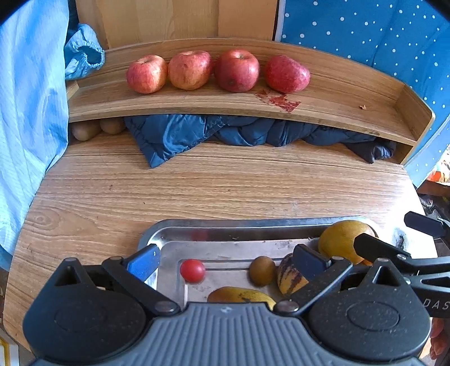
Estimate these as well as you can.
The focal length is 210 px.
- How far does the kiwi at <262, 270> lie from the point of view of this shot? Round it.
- 19 centimetres
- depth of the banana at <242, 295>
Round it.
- 16 centimetres
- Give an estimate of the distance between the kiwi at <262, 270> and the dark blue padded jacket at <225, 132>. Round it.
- 20 centimetres
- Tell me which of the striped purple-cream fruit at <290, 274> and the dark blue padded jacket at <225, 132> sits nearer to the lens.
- the striped purple-cream fruit
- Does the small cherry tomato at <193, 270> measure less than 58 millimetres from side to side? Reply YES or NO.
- YES
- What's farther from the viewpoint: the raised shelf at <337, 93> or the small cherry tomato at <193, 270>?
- the raised shelf
